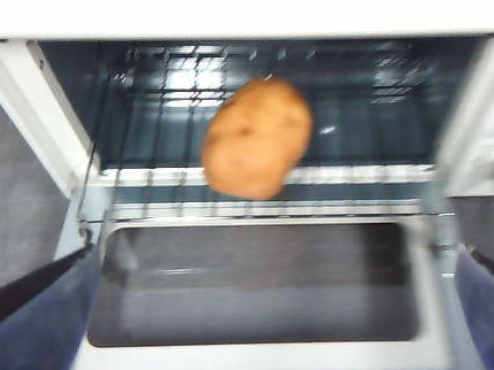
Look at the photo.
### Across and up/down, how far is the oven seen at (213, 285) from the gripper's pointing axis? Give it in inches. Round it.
Aligning the claw with the oven seen at (213, 285) in the tool frame takes 2 inches left and 6 inches down.

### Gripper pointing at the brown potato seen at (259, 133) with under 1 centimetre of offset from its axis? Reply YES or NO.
NO

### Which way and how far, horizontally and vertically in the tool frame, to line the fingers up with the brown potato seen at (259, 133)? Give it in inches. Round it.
It's 1 inch left and 1 inch down in the gripper's frame.

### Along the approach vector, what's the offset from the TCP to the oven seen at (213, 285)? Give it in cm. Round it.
That'd be 22 centimetres.

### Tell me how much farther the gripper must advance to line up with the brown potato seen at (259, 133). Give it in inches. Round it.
Roughly 7 inches ahead of the tips.

